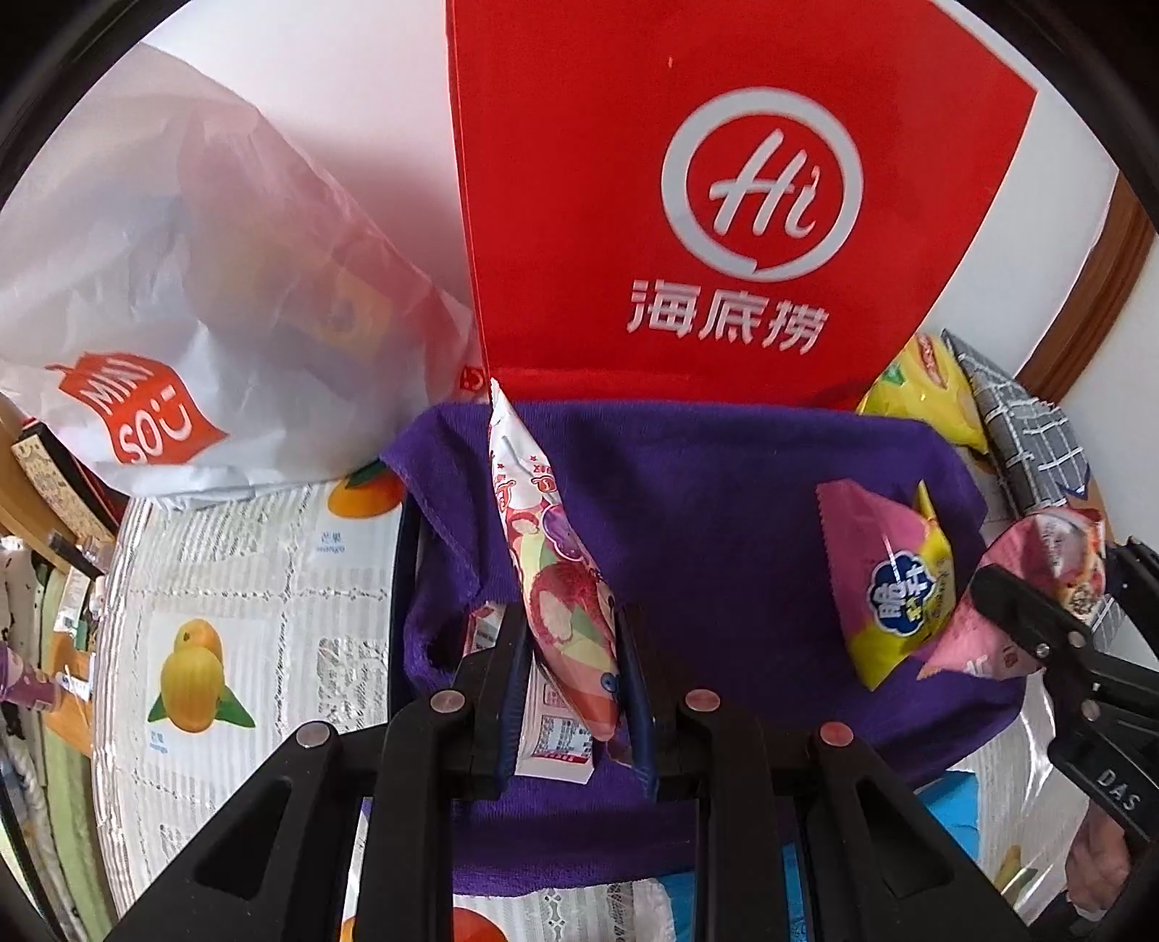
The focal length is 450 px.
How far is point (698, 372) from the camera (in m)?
0.206
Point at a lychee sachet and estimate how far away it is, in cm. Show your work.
Position in the image: (551, 580)
Edge pixels: (516, 570), (586, 550)
Size in the image = sqrt((586 - 516)^2 + (570 - 550)^2) = 73 px
Real size: about 1.8 cm
Distance = focal length * real size / size in the image = 450 * 1.8 / 73 = 11.1 cm
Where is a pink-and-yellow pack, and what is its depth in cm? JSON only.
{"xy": [895, 580], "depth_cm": 15.2}
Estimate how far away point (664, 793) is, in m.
0.062
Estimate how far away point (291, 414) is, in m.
0.160
